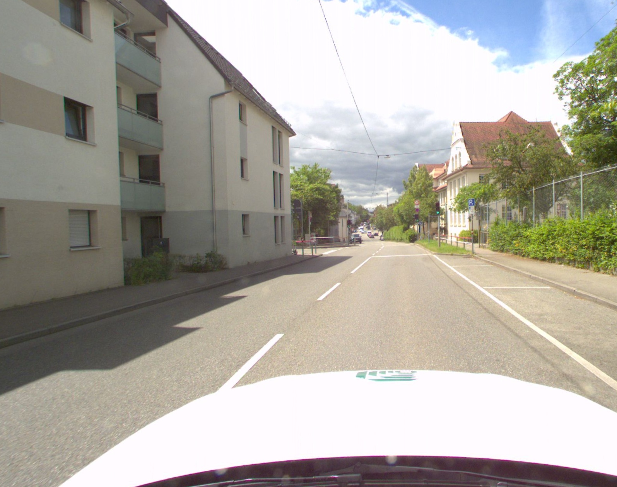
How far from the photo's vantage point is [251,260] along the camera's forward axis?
68.3ft

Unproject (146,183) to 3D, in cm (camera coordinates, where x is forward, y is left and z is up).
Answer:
(1933, 730, 284)

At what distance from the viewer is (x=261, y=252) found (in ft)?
73.2

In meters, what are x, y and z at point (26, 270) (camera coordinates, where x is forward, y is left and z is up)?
(9.92, 6.16, -0.57)

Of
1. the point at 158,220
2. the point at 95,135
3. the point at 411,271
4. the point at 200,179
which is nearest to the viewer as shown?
the point at 95,135

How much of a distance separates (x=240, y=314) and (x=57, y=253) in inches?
220

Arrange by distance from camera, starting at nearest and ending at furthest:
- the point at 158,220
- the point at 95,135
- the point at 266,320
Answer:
1. the point at 266,320
2. the point at 95,135
3. the point at 158,220

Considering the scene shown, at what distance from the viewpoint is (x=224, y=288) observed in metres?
12.4

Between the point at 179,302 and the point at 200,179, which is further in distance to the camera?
the point at 200,179

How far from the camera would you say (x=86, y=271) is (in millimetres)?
11438

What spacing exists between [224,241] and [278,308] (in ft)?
35.3

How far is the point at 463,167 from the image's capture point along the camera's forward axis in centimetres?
4668

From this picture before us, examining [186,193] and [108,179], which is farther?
[186,193]

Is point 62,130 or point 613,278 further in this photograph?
point 62,130

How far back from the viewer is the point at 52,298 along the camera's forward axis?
10486 mm

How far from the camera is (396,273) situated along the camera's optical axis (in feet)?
45.4

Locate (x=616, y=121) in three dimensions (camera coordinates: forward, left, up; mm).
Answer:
(2881, -2769, 1082)

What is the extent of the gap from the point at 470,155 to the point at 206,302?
44718 millimetres

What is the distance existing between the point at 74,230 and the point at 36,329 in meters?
4.74

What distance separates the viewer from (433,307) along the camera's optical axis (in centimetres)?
729

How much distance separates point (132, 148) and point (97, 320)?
480 inches

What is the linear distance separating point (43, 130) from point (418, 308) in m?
9.74

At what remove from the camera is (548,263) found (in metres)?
13.5
